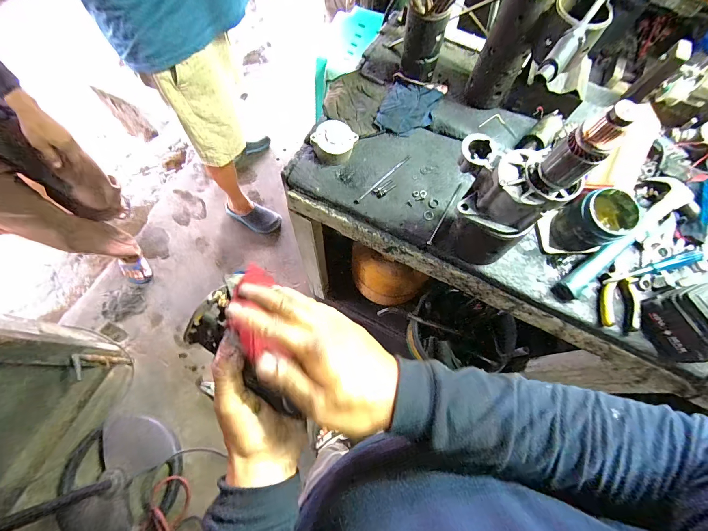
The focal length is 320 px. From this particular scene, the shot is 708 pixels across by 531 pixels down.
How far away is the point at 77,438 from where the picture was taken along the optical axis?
1224 millimetres

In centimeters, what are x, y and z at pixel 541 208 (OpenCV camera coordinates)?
(26.5, -8.1, 44.8)

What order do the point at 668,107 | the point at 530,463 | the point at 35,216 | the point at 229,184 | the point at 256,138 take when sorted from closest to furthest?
the point at 530,463 → the point at 668,107 → the point at 35,216 → the point at 229,184 → the point at 256,138

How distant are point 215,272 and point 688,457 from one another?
151.5 centimetres

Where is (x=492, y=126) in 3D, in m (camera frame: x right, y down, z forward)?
(0.314, -0.314, 0.719)

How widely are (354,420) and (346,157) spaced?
56.1cm

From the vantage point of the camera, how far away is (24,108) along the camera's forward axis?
706 millimetres

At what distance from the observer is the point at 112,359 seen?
47.24 inches

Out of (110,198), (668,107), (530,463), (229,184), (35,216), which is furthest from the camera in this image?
(229,184)

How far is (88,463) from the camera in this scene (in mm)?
1165

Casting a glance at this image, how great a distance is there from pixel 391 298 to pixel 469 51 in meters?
0.728

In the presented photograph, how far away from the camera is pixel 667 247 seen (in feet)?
2.006

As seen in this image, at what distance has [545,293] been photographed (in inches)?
23.33

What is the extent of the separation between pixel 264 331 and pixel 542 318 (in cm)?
57.2

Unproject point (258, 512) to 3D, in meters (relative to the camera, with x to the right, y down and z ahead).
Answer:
(-0.078, 0.203, 0.260)

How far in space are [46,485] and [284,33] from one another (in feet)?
9.259

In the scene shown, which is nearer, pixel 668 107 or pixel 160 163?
pixel 668 107

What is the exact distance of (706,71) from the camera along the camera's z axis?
0.609 m

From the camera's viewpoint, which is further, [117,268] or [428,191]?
[117,268]

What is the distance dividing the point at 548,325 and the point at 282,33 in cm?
262.2

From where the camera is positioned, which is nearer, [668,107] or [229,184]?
[668,107]

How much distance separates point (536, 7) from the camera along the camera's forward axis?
53.2cm

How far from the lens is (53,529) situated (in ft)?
3.601
